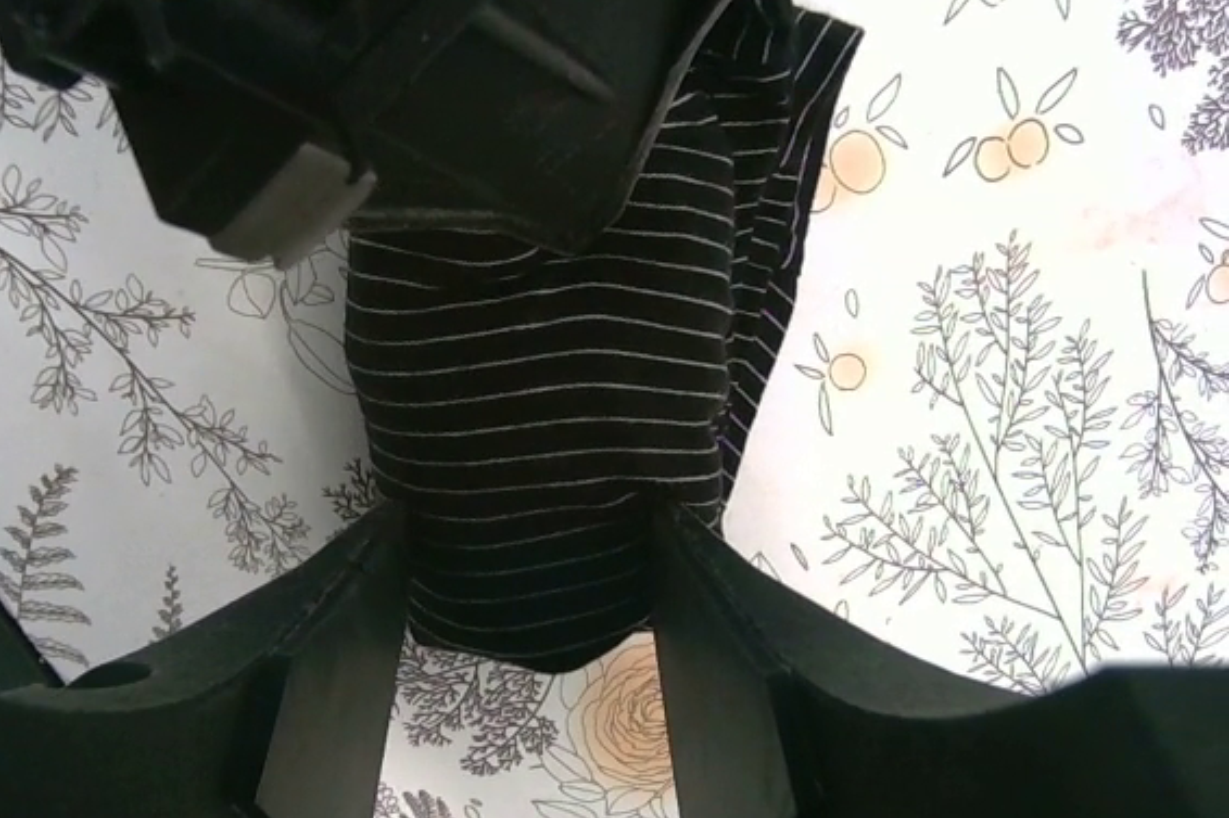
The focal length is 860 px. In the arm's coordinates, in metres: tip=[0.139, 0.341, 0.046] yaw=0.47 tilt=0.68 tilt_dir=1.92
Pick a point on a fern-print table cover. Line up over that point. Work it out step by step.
Fern-print table cover: pixel (984, 476)
Where the gripper would land: (527, 520)
Gap right in the picture ≈ 0.107 m
Gap up in the picture ≈ -0.004 m
Picture right, in the arm's axes = (cos(yaw), sin(yaw)) = (cos(0.47), sin(0.47)) = (0.892, 0.453)
Picture up, in the arm's axes = (-sin(yaw), cos(yaw)) = (-0.453, 0.892)
Move = gap right * picture right + gap up * picture up = 0.107 * (0.892, 0.453) + (-0.004) * (-0.453, 0.892) = (0.097, 0.045) m
New position = tip + move = (0.139, 0.341) + (0.097, 0.045) = (0.236, 0.386) m
Length of the move = sqrt(0.097^2 + 0.045^2) = 0.107 m
Lined up before moving (within 0.02 m)? 0.107 >= 0.02, so no
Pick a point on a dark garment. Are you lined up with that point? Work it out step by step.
Dark garment: pixel (546, 391)
Where the gripper would land: (527, 520)
Gap right in the picture ≈ 0.002 m
Gap up in the picture ≈ 0.025 m
Picture right, in the arm's axes = (cos(yaw), sin(yaw)) = (cos(0.47), sin(0.47)) = (0.892, 0.453)
Picture up, in the arm's axes = (-sin(yaw), cos(yaw)) = (-0.453, 0.892)
Move = gap right * picture right + gap up * picture up = 0.002 * (0.892, 0.453) + 0.025 * (-0.453, 0.892) = (-0.010, 0.023) m
New position = tip + move = (0.139, 0.341) + (-0.010, 0.023) = (0.129, 0.364) m
Length of the move = sqrt((-0.010)^2 + 0.023^2) = 0.025 m
Lined up (within 0.02 m)? 0.025 >= 0.02, so no
